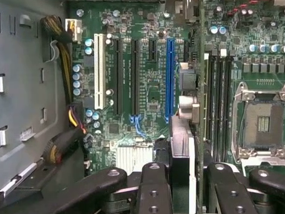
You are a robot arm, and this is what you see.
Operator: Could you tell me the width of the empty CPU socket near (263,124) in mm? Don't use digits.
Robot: Forty-nine millimetres
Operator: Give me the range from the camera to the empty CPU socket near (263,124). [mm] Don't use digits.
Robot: Three hundred two millimetres
